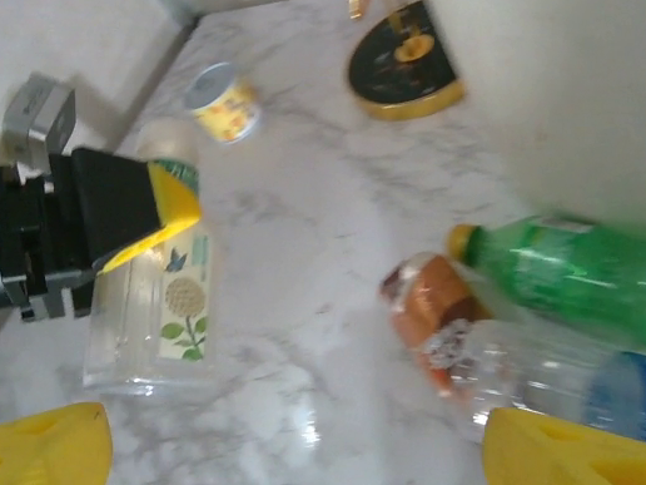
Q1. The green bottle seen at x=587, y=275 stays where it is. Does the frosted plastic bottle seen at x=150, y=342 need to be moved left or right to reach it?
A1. Right.

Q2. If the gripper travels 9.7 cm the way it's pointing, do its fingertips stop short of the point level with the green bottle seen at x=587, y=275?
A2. Yes.

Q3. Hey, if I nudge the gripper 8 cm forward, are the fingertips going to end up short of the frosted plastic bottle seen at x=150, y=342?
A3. Yes.

